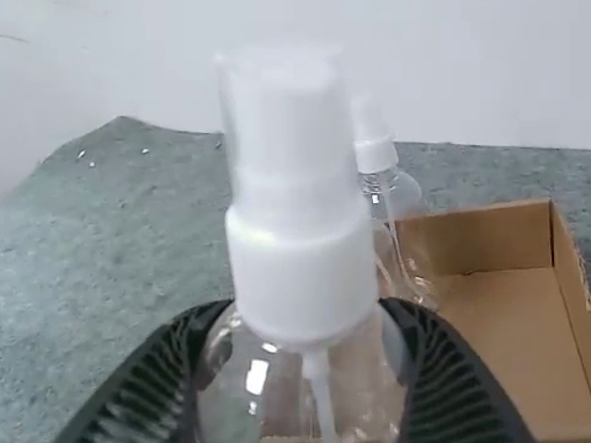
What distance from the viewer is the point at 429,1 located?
1.391 ft

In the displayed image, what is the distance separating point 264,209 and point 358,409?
0.139 feet

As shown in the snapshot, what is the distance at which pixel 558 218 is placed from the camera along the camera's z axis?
1.003ft

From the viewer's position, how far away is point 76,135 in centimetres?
79.6

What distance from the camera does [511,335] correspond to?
0.311m

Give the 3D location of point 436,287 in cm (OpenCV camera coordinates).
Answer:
(9.1, 4.2, 35.3)

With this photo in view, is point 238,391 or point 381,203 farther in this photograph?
point 381,203

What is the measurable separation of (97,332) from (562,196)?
1.149ft

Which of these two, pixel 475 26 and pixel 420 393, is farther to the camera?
pixel 475 26

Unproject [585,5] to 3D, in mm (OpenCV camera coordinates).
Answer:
(201, -150, 368)

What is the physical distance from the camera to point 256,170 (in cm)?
9.1

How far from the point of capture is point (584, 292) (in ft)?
0.902

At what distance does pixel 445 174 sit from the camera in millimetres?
452

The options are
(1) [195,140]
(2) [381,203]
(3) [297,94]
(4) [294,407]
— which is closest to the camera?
(3) [297,94]

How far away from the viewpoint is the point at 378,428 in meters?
0.105

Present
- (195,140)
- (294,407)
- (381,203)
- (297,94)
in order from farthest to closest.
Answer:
(195,140) → (381,203) → (294,407) → (297,94)

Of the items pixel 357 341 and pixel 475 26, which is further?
pixel 475 26

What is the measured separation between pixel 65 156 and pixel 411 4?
0.468 m

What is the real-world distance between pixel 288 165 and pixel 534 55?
0.384m

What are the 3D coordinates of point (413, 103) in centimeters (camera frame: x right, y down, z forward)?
(10.5, -10.5, 48.6)

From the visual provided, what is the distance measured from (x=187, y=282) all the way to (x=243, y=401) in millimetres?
339

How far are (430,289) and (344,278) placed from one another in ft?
0.872

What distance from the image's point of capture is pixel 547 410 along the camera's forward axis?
27.3 centimetres
